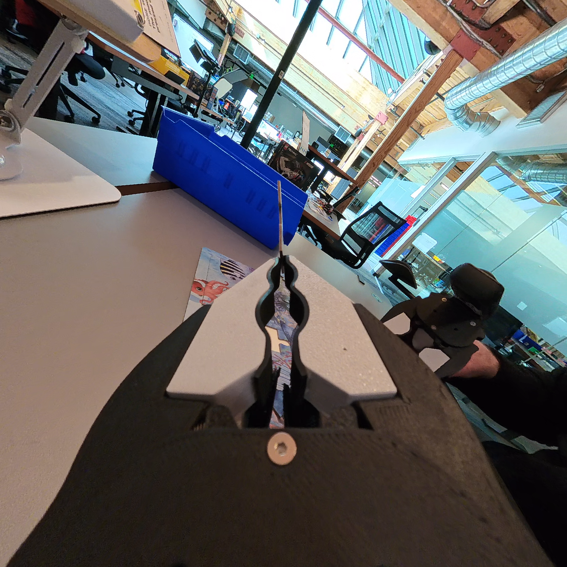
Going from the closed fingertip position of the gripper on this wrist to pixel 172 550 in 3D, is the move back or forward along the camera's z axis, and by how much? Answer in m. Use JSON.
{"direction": "back", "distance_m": 0.114}

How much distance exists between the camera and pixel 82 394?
13.9 cm

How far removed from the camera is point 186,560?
36 mm

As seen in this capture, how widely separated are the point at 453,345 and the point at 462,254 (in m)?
4.065

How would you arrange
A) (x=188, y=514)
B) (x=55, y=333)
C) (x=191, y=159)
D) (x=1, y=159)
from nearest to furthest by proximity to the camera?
(x=188, y=514) < (x=55, y=333) < (x=1, y=159) < (x=191, y=159)

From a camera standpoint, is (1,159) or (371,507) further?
(1,159)

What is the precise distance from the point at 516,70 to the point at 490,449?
348.5 cm

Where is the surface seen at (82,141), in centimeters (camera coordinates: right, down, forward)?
(-30.6, -21.6, 36.3)

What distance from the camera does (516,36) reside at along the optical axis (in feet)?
9.069

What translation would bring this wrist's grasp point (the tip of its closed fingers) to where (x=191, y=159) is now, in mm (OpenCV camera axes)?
(-159, -198, 258)

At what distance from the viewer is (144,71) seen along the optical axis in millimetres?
1842

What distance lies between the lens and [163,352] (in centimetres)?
7.5

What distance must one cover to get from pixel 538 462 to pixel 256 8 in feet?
23.386

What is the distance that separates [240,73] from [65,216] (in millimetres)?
3435

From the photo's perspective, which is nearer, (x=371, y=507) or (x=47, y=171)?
(x=371, y=507)

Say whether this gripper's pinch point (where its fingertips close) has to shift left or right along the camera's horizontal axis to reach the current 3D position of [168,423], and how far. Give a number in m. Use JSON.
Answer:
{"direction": "left", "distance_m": 0.028}

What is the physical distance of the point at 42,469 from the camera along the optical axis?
0.111 m

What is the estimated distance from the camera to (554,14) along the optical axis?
2441 mm

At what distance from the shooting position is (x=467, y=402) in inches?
94.03

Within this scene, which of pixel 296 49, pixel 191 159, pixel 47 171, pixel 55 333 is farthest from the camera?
pixel 296 49

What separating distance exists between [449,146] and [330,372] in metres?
5.953

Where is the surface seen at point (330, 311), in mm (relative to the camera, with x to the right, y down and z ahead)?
(18, 11, 91)

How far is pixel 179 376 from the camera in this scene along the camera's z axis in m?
0.068

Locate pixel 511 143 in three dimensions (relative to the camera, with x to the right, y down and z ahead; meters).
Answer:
(2.956, -1.810, 3.086)

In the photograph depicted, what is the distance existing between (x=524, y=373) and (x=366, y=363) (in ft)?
1.629

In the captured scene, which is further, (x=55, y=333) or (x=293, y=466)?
(x=55, y=333)

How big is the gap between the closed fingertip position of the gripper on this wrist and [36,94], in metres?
0.316
